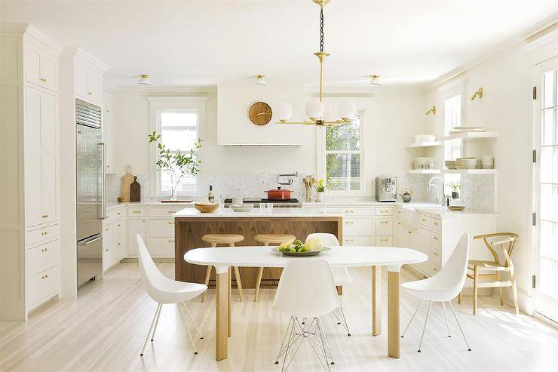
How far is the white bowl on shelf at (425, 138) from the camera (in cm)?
685.5
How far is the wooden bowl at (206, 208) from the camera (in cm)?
524.6
